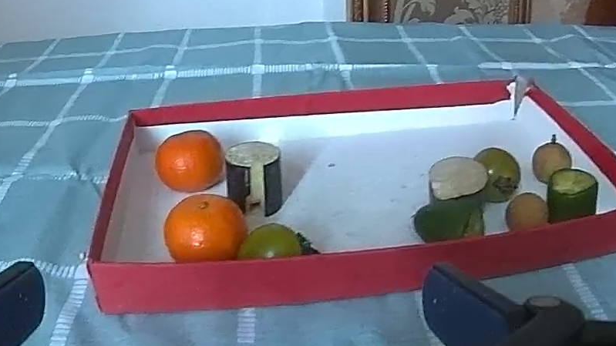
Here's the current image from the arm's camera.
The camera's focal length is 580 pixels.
<question>The dark cut cylinder wider than 20 millimeters?</question>
<answer>yes</answer>
<question>left or right: which way does the cucumber stub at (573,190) go to reach the dark cut cylinder?</question>
<answer>left</answer>
